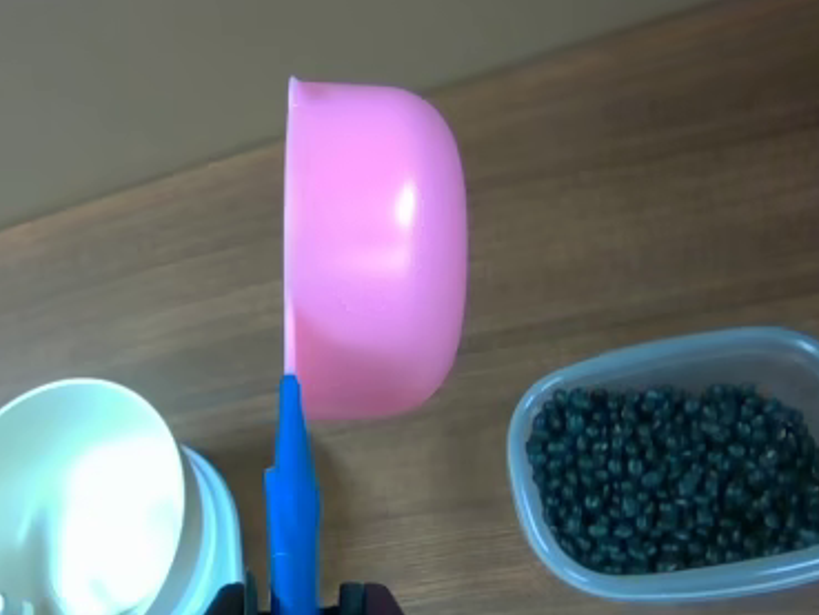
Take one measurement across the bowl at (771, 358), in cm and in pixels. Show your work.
Physical size ≈ 12.2 cm
Edge pixels: (685, 338), (728, 595)
Size in the image = √((728 − 685)² + (595 − 338)²) = 261 px
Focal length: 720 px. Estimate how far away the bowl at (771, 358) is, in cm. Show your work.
Distance = focal length × physical size ÷ size in the image = 720 × 12.2 ÷ 261 = 33.7 cm
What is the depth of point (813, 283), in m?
0.420
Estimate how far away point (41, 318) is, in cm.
60.6
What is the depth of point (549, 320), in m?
0.463
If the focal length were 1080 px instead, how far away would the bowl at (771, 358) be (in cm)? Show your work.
Distance = focal length × physical size ÷ size in the image = 1080 × 12.2 ÷ 261 = 50.5 cm
